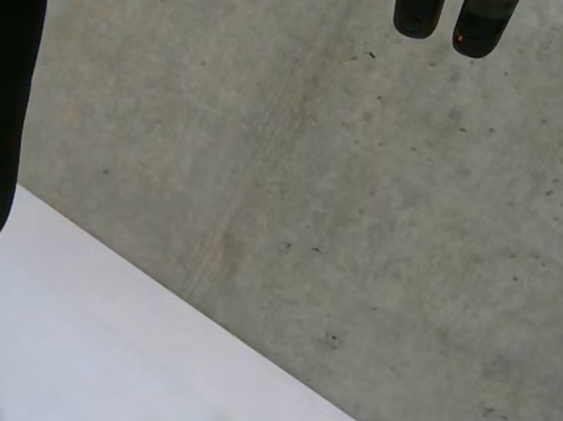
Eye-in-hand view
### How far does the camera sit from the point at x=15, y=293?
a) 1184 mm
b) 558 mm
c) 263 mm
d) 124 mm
b

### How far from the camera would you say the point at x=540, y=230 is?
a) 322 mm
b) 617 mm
b

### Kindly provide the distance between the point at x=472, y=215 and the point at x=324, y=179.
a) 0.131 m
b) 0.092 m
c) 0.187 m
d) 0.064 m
c

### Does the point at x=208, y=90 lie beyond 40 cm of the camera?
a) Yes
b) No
a

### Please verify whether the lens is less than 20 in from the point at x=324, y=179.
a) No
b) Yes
a

